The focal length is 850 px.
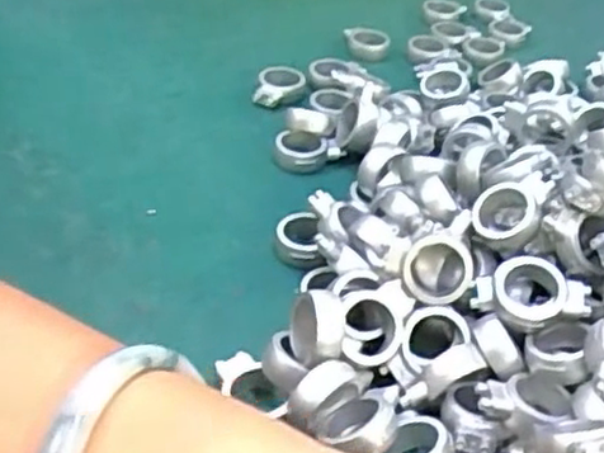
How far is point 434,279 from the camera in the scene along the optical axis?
31.2cm

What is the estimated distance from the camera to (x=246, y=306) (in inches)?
13.97

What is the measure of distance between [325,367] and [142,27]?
0.30 m

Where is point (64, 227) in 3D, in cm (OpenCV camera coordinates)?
(-9.8, 0.0, 37.4)

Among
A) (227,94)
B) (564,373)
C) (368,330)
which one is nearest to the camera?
(564,373)

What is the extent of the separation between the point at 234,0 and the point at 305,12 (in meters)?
0.05

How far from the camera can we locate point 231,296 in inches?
14.01

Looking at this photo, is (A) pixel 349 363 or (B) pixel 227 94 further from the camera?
(B) pixel 227 94

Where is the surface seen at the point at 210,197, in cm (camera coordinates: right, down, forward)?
(-4.0, -1.3, 38.9)

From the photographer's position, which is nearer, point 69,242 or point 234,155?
point 69,242

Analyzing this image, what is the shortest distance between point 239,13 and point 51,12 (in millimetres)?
110

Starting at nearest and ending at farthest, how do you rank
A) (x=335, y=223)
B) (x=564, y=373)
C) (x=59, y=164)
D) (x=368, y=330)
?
(x=564, y=373)
(x=368, y=330)
(x=335, y=223)
(x=59, y=164)

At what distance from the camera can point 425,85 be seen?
0.44m

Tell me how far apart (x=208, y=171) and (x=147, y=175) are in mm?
27

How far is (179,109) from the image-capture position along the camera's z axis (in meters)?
0.45

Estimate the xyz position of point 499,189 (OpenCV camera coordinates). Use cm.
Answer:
(7.6, -1.4, 32.0)

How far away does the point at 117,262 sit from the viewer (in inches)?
14.15

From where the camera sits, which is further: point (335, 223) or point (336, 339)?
point (335, 223)

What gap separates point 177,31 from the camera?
1.698 ft

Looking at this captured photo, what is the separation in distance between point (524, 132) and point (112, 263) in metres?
0.18

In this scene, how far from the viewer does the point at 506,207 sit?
0.32 m

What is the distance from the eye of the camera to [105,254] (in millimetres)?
362

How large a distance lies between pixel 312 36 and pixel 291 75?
0.237 ft
